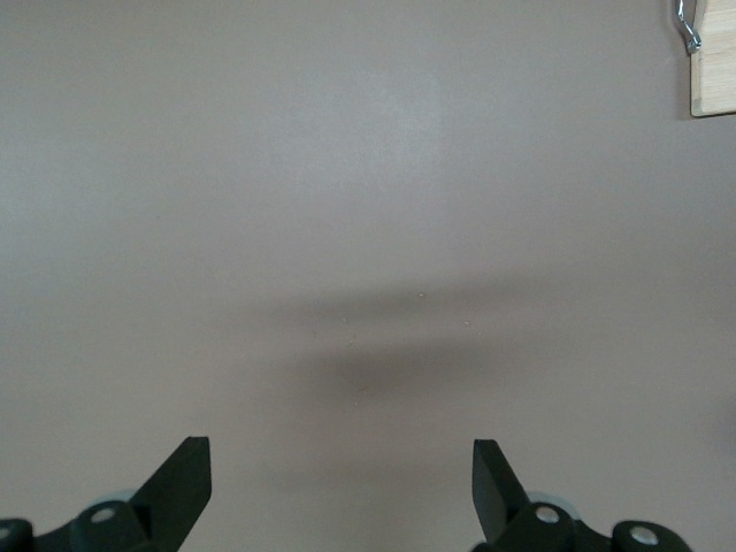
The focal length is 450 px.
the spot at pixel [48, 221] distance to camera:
20 inches
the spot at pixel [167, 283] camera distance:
20 inches
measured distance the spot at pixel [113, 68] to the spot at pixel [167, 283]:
9 inches
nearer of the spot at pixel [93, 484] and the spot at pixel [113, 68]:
The spot at pixel [113, 68]
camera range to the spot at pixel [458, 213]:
19 inches
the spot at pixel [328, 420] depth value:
21 inches
